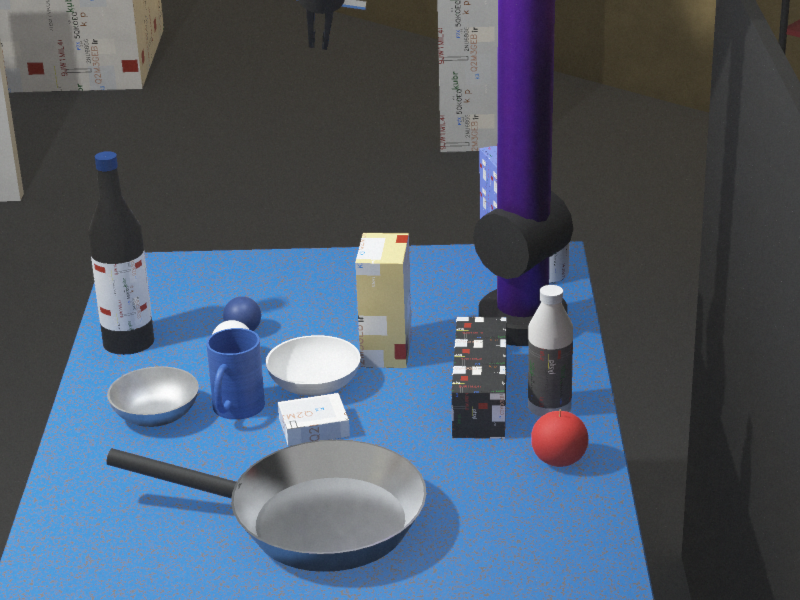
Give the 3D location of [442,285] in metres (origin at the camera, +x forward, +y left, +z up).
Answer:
(2.646, -0.066, 0.023)

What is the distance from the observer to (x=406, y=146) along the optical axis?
15.495 feet

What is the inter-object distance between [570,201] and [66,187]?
134.3 cm

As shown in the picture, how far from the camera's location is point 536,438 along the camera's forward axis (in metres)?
2.18

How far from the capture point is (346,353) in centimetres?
242.6

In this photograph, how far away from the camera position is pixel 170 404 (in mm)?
2359

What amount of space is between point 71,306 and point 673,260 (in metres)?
1.43

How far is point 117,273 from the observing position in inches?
95.46

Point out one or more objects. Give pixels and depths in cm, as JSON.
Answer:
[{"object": "box", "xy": [313, 419], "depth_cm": 227.2}, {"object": "ball", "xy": [243, 312], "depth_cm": 249.6}]

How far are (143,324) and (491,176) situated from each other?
581 millimetres

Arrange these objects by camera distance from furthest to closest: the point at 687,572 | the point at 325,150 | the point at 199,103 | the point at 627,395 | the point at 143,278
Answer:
1. the point at 199,103
2. the point at 325,150
3. the point at 627,395
4. the point at 687,572
5. the point at 143,278

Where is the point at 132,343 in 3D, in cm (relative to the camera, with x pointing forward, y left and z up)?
(248.3, 39.0, -6.3)

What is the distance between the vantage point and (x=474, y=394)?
223.6 cm

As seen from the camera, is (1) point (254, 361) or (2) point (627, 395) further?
(2) point (627, 395)

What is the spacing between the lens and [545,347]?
225.6 centimetres

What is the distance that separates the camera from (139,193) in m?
4.51

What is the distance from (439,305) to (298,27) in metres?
3.16

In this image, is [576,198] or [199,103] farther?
[199,103]
